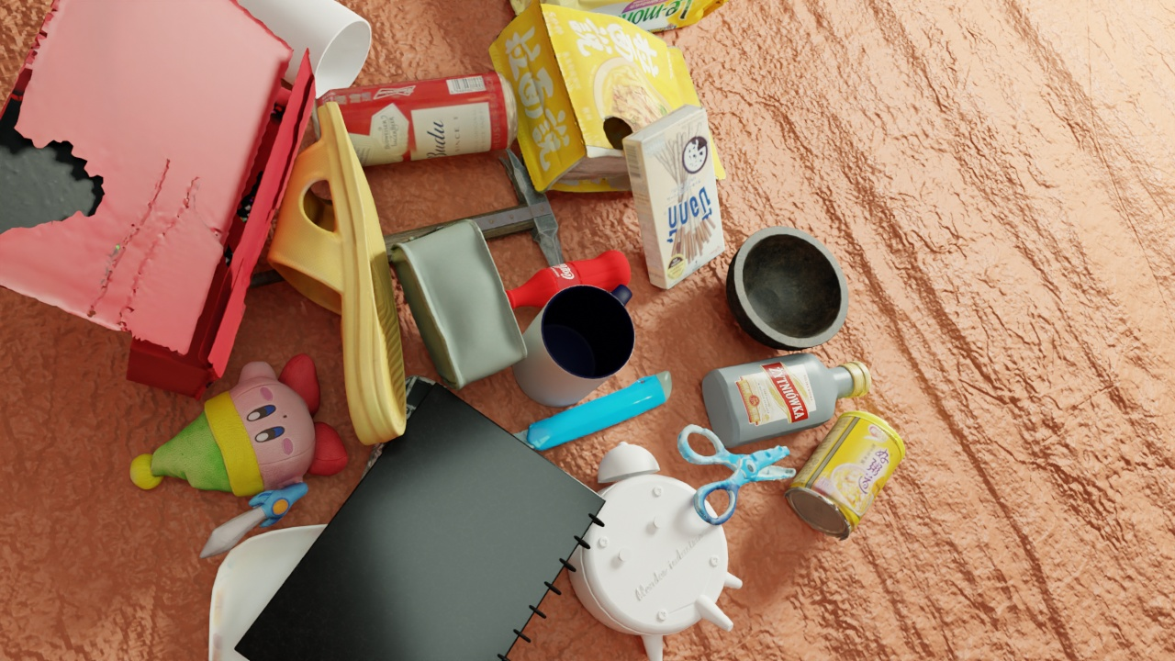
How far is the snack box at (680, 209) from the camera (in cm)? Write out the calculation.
Endpoints: (663, 116), (694, 272)
Real size ≈ 14.5 cm
Size in pixels = sqrt((694 - 663)^2 + (272 - 116)^2) = 159 px
Focal length ≈ 840 px
Depth = focal length * real size / size in pixels = 840 * 14.5 / 159 = 76.6 cm
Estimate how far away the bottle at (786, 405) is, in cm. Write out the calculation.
Endpoints: (706, 413), (870, 374)
Real size ≈ 15.7 cm
Size in pixels = sqrt((870 - 706)^2 + (413 - 374)^2) = 169 px
Depth = focal length * real size / size in pixels = 840 * 15.7 / 169 = 78.0 cm
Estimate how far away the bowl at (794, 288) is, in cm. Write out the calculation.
Endpoints: (787, 227), (787, 350)
Real size ≈ 11.8 cm
Size in pixels = 350 - 227 = 123 px
Depth = focal length * real size / size in pixels = 840 * 11.8 / 123 = 80.6 cm
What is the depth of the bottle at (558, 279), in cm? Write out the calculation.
Endpoints: (507, 298), (629, 265)
Real size ≈ 11.0 cm
Size in pixels = sqrt((629 - 507)^2 + (298 - 265)^2) = 126 px
Depth = focal length * real size / size in pixels = 840 * 11.0 / 126 = 73.3 cm
